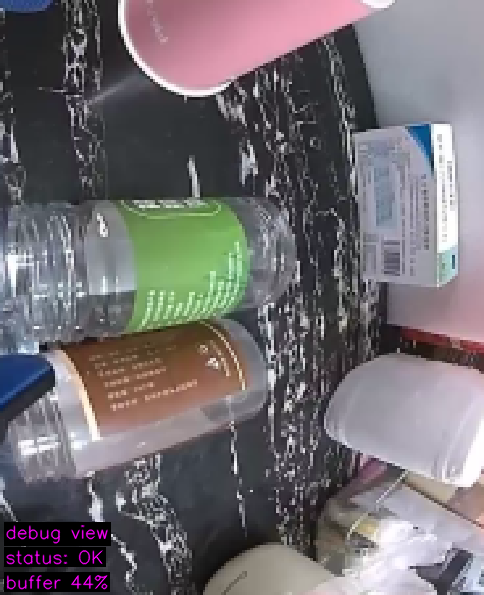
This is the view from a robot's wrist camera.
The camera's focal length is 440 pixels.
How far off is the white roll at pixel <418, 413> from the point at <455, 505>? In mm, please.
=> 157 millimeters
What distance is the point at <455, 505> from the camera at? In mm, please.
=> 364 millimeters
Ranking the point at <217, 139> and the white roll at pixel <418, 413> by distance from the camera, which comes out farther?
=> The white roll at pixel <418, 413>
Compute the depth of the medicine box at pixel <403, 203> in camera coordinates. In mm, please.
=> 310 millimeters
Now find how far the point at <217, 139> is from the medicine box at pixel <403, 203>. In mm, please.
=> 154 millimeters
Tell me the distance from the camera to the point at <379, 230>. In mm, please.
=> 334 millimeters
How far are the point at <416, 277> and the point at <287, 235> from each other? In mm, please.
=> 154 millimeters
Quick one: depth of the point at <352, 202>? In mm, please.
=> 339 millimeters
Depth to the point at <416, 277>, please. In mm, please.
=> 320 millimeters
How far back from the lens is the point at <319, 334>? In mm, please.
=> 337 millimeters
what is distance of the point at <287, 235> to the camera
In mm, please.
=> 215 millimeters
